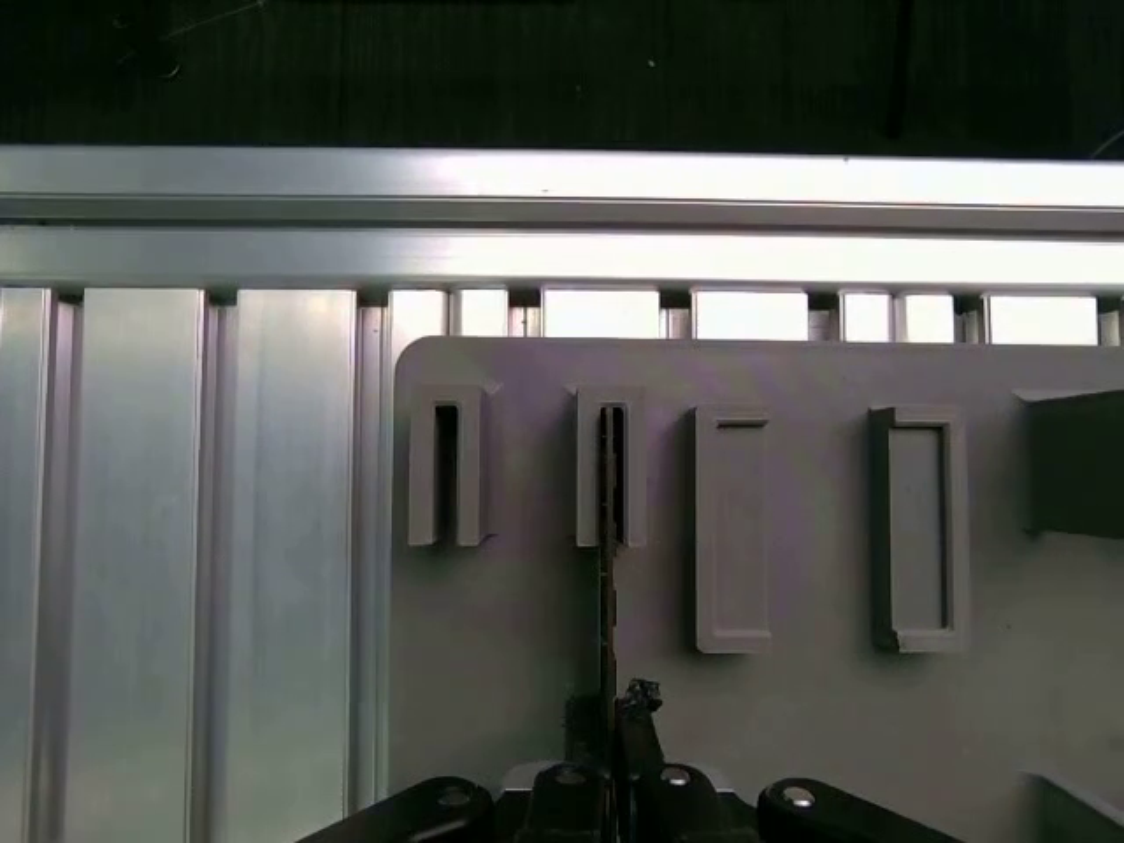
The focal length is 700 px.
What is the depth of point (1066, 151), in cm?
103.6
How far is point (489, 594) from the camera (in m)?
0.172
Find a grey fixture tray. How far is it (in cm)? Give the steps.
Pixel: (852, 619)
Endpoints: (755, 792), (763, 345)
Size in pixels = sqrt((763 - 755)^2 + (792 - 345)^2) = 447 px
Physical size ≈ 11.2 cm
Distance from the camera = focal length * physical size / size in pixels = 700 * 11.2 / 447 = 17.5 cm
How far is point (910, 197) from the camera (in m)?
0.185
